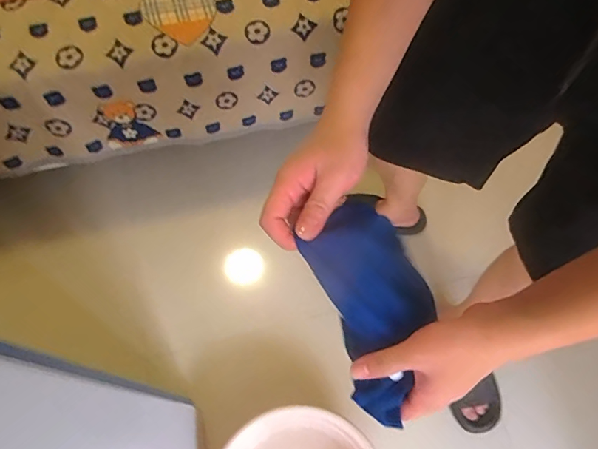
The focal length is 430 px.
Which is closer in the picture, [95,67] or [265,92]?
[95,67]

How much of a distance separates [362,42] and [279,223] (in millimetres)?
185

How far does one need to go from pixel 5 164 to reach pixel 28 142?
0.085 m

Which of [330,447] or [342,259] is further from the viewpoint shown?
[330,447]

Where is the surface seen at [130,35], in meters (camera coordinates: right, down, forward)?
(-0.349, -0.392, 0.905)

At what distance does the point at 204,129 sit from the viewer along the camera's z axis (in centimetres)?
111.0

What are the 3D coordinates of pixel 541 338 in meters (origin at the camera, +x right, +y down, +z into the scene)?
(0.187, 0.088, 0.330)

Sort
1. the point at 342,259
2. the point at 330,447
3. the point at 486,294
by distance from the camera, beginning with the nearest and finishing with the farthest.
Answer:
the point at 342,259, the point at 486,294, the point at 330,447

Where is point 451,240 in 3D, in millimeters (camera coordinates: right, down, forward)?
(401, 43, 1136)

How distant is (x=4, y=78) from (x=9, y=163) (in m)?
0.228

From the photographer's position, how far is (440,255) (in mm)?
1198

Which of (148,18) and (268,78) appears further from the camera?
(268,78)

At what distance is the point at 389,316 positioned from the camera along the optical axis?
38.6 cm

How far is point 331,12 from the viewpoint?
38.33 inches

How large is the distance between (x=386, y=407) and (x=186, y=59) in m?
0.803

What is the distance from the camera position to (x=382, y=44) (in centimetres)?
40.4

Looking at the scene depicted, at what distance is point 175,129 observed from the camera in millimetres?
1086

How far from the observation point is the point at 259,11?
937 millimetres

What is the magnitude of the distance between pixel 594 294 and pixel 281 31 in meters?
0.814

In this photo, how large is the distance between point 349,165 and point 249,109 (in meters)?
0.779

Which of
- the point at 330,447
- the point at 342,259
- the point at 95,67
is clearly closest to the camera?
the point at 342,259

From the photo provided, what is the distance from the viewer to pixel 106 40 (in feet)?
2.941

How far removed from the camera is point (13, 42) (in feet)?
2.932
